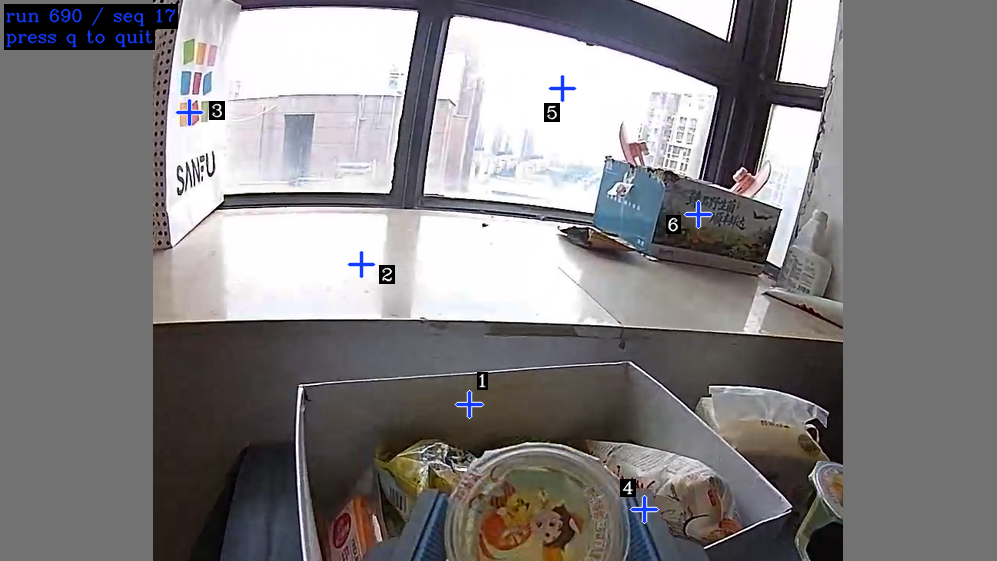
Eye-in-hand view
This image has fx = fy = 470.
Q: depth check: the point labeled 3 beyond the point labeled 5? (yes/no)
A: No.
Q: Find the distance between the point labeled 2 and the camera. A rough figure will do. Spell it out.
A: Fifty-four centimetres.
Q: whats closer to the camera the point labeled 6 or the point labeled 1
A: The point labeled 1.
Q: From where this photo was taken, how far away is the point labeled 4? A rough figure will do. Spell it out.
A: Ten centimetres.
